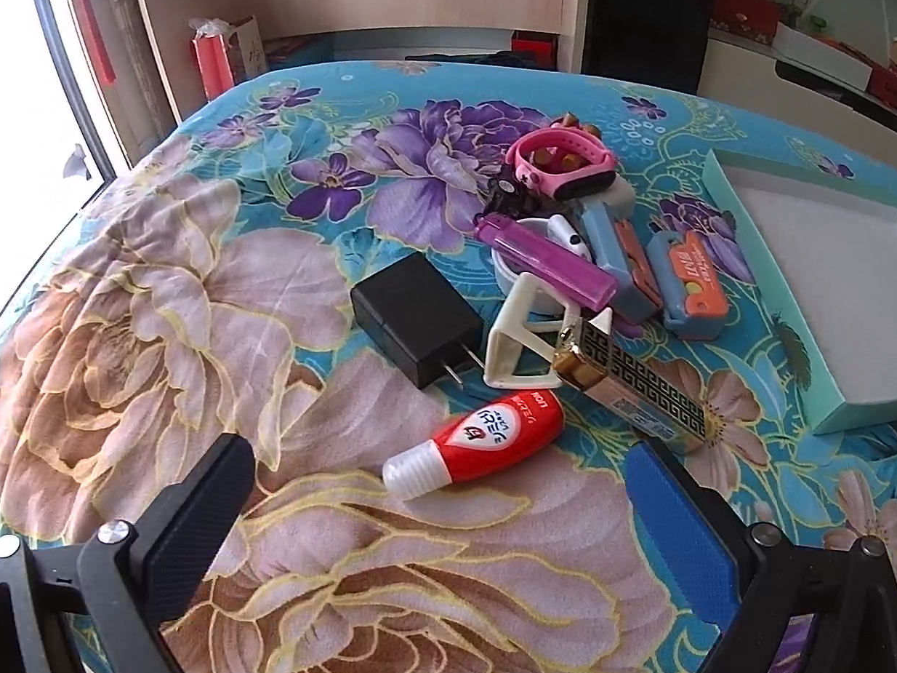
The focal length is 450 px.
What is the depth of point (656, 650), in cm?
11.7
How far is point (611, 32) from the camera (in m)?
1.050
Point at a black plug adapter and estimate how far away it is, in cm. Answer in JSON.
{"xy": [411, 319], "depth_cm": 19.5}
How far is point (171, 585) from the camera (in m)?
0.061
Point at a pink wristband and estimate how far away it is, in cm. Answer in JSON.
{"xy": [563, 161], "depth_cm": 26.8}
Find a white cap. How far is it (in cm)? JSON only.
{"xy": [415, 471], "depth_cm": 16.2}
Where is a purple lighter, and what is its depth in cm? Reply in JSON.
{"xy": [545, 260], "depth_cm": 21.2}
